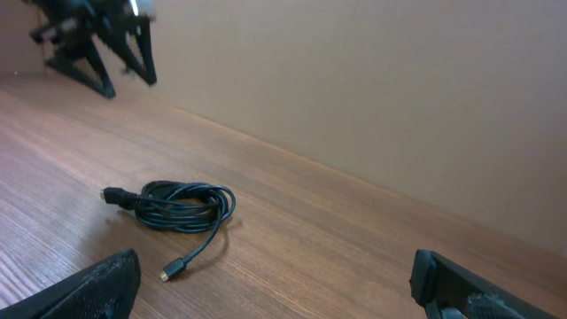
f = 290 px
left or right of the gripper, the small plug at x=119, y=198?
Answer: left
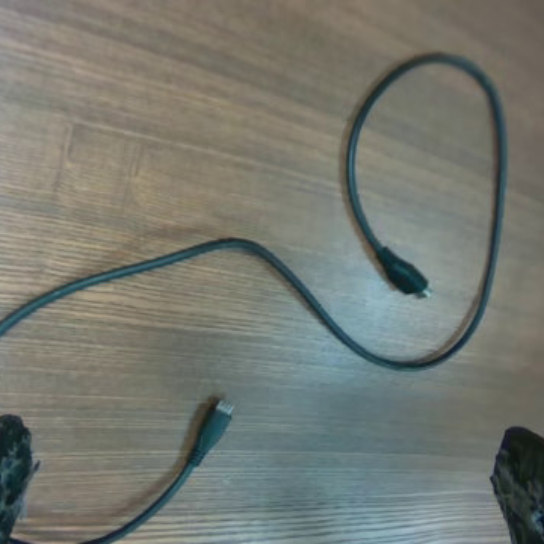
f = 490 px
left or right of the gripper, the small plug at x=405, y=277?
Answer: right
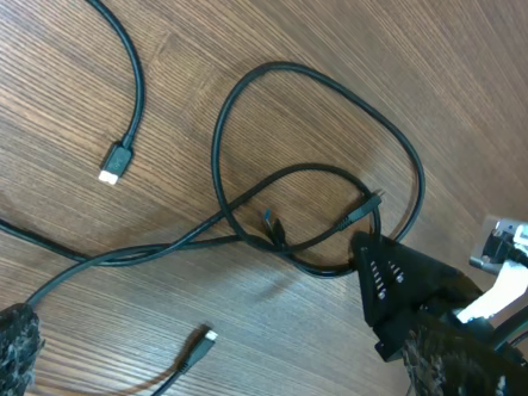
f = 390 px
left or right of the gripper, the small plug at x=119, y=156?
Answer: left
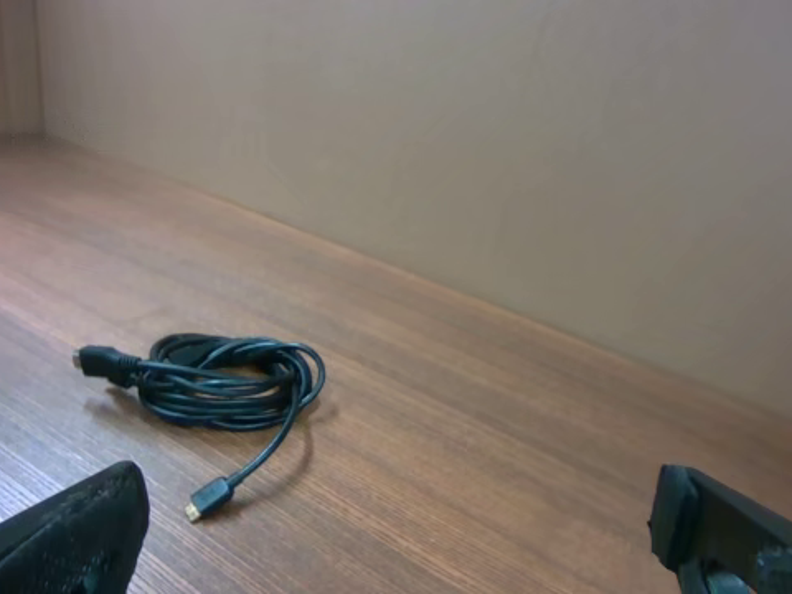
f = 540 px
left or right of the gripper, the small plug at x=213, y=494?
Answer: left
